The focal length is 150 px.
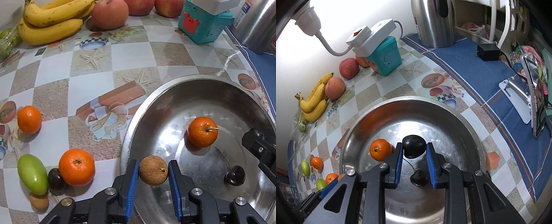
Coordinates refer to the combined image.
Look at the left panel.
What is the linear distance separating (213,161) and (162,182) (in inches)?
3.71

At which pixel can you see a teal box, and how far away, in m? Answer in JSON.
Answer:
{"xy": [204, 22], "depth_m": 0.205}

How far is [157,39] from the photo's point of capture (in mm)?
245

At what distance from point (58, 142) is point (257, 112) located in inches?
11.33

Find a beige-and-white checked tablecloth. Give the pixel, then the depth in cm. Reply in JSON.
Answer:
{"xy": [92, 72], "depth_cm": 20.6}

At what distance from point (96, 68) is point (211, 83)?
166 millimetres

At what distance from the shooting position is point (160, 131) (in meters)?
0.172

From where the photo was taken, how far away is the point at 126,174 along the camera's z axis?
0.097m

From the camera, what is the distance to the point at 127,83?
0.201m

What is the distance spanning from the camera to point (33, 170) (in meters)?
0.115

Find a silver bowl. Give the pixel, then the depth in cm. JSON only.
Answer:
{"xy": [149, 110], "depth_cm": 15.5}

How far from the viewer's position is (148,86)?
20.1 centimetres

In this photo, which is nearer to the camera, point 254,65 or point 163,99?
point 163,99

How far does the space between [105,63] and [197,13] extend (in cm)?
18.3

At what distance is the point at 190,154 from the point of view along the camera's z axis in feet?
0.543

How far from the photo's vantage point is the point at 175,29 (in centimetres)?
26.8

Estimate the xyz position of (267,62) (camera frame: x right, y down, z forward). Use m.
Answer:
(0.358, -0.155, 0.273)

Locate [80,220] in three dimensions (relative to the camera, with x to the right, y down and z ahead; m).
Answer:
(-0.035, 0.061, 0.062)

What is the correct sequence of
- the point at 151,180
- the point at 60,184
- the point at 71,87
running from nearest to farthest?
the point at 151,180 < the point at 60,184 < the point at 71,87

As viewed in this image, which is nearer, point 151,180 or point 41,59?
point 151,180
